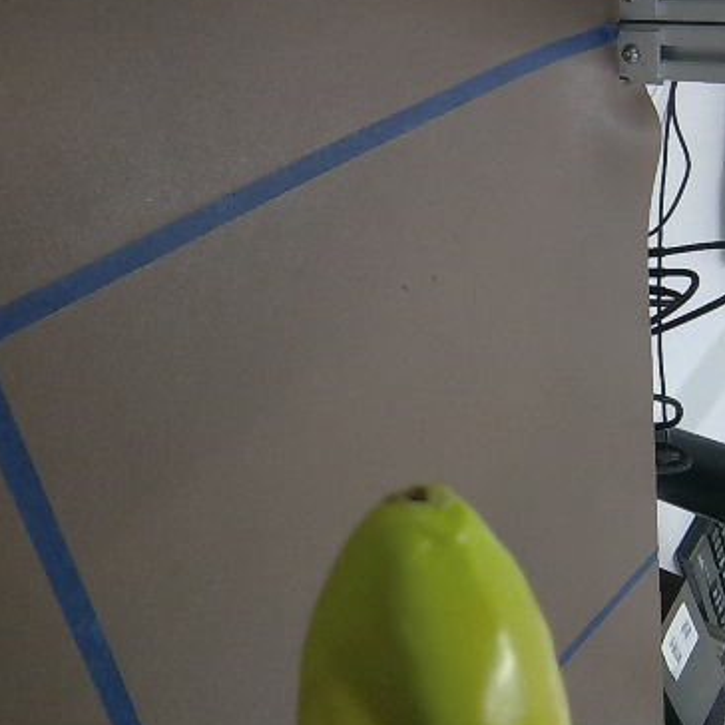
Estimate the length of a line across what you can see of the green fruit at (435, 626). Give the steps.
Real size ≈ 3.9 cm
Endpoints: (311, 626), (546, 626)
Size in pixels = 546 − 311 = 235 px
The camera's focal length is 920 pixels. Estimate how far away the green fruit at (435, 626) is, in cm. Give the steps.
Depth = focal length × real size / size in pixels = 920 × 3.9 / 235 = 15.3 cm
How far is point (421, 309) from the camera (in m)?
0.435
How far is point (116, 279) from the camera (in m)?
0.315
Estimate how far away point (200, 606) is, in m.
0.375
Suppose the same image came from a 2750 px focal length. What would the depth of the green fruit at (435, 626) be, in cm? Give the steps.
Depth = focal length × real size / size in pixels = 2750 × 3.9 / 235 = 45.6 cm
